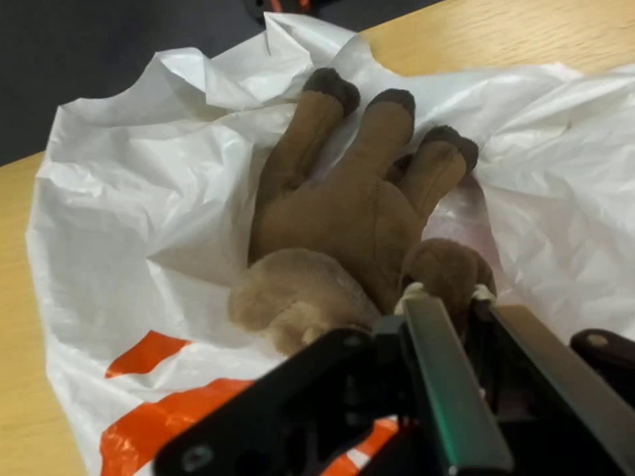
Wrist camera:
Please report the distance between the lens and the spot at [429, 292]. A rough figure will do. It's about 6in away.
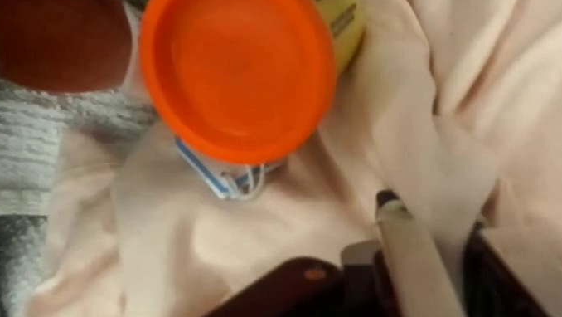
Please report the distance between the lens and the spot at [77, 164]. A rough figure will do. It's about 8in away.
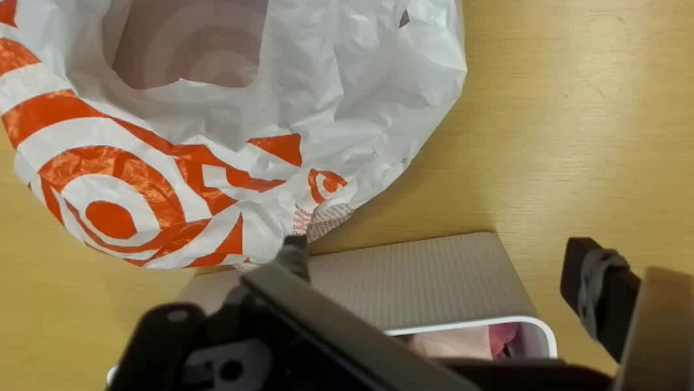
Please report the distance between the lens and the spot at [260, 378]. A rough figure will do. It's about 5in away.
